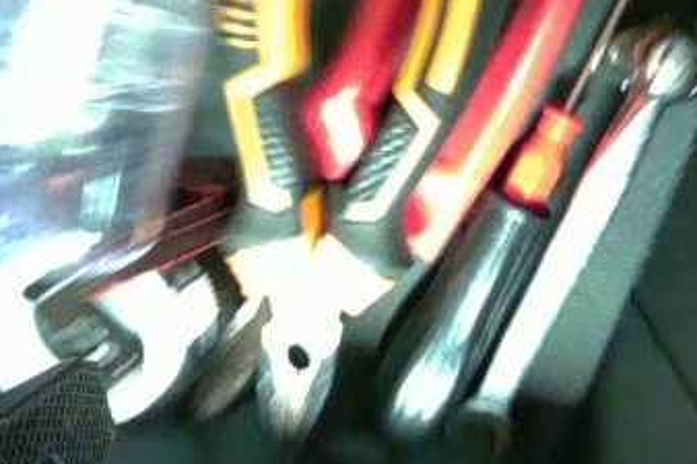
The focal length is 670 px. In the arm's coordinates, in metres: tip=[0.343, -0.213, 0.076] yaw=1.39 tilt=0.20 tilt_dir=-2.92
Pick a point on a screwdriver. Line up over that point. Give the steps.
Screwdriver: at (541, 159)
Where the gripper would land: (442, 232)
Offset right in the picture ≈ 0.021 m
Offset up in the picture ≈ 0.016 m
Picture right, in the arm's axes = (cos(yaw), sin(yaw)) = (cos(1.39), sin(1.39)) = (0.180, 0.984)
Picture up, in the arm's axes = (-sin(yaw), cos(yaw)) = (-0.984, 0.180)
Move = offset right × picture right + offset up × picture up = 0.021 × (0.180, 0.984) + 0.016 × (-0.984, 0.180) = (-0.012, 0.024) m
New position = tip + move = (0.343, -0.213) + (-0.012, 0.024) = (0.331, -0.189) m
Distance to move = √((-0.012)² + 0.024²) = 0.027 m
Lined up already (within 0.02 m)? 0.027 ≥ 0.02, so no
